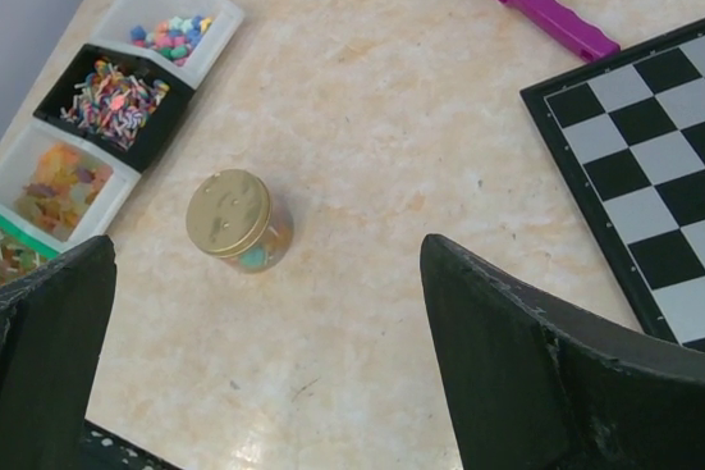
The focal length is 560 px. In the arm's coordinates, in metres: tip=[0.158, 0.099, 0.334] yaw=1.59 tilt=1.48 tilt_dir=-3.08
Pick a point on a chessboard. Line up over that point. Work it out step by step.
Chessboard: pixel (678, 124)
Where the gripper would land: (473, 428)
Gap right in the picture ≈ 0.193 m
Gap up in the picture ≈ 0.190 m
Picture right, in the arm's axes = (cos(yaw), sin(yaw)) = (cos(1.59), sin(1.59)) = (-0.019, 1.000)
Picture up, in the arm's axes = (-sin(yaw), cos(yaw)) = (-1.000, -0.019)
Move = gap right × picture right + gap up × picture up = 0.193 × (-0.019, 1.000) + 0.190 × (-1.000, -0.019) = (-0.194, 0.189) m
Goal = tip + move = (0.158, 0.099) + (-0.194, 0.189) = (-0.036, 0.288) m
Length of the move = √((-0.194)² + 0.189²) = 0.271 m
Lined up before the move (within 0.02 m)? 0.271 ≥ 0.02, so no
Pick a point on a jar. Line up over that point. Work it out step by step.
Jar: pixel (238, 217)
Where the gripper would land: (473, 428)
Gap right in the picture ≈ -0.161 m
Gap up in the picture ≈ 0.175 m
Picture right, in the arm's axes = (cos(yaw), sin(yaw)) = (cos(1.59), sin(1.59)) = (-0.019, 1.000)
Picture up, in the arm's axes = (-sin(yaw), cos(yaw)) = (-1.000, -0.019)
Move = gap right × picture right + gap up × picture up = -0.161 × (-0.019, 1.000) + 0.175 × (-1.000, -0.019) = (-0.172, -0.164) m
Goal = tip + move = (0.158, 0.099) + (-0.172, -0.164) = (-0.014, -0.065) m
Length of the move = √((-0.172)² + (-0.164)²) = 0.238 m
Lined up before the move (within 0.02 m)? 0.238 ≥ 0.02, so no
